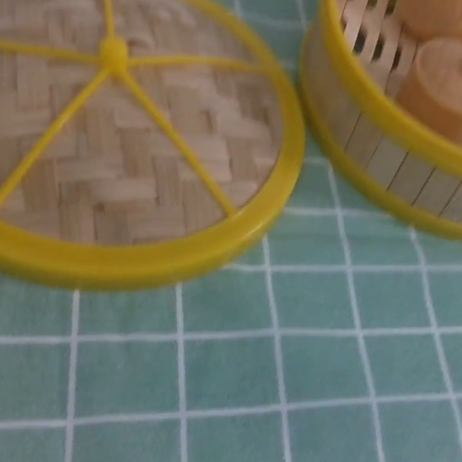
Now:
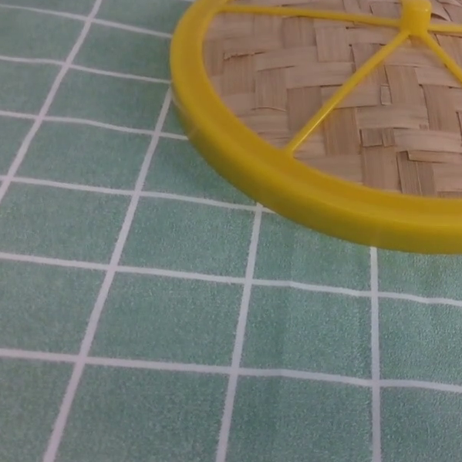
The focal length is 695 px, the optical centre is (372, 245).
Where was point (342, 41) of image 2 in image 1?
[42, 82]
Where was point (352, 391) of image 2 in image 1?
[50, 432]
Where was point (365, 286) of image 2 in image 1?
[67, 332]
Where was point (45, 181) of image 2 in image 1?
out of view
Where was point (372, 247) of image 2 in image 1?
[75, 291]
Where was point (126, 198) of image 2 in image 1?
out of view
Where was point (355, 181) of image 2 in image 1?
[54, 238]
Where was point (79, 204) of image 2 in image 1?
out of view
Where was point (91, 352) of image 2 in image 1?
out of view
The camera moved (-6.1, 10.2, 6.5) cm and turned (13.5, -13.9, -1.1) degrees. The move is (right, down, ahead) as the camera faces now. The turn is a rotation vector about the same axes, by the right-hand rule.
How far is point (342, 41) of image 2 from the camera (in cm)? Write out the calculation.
Same point in image 1: (42, 82)
Lens distortion: small
Without the rotation = (42, 82) rotated by (-13.5, 13.9, 1.1) degrees = (238, 251)
Parallax in y = 251 − 41 = 210 px
Pixels from centre = 251 − 245 = 6 px
Depth = (focal length × move down − pixels from centre × move ahead) ÷ parallax = (695 × 10.2 − 6 × 6.5) ÷ 210 = (7089 − 39) ÷ 210 = 7050 ÷ 210 = 33.6 cm
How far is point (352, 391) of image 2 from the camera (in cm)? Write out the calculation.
Same point in image 1: (50, 432)
Lens distortion: small
Without the rotation = (50, 432) rotated by (-13.5, 13.9, 1.1) degrees = (213, 595)
Parallax in y = 595 − 391 = 204 px
Pixels from centre = 595 − 245 = 350 px
Depth = (focal length × move down − pixels from centre × move ahead) ÷ parallax = (695 × 10.2 − 350 × 6.5) ÷ 204 = (7089 − 2275) ÷ 204 = 4814 ÷ 204 = 23.6 cm
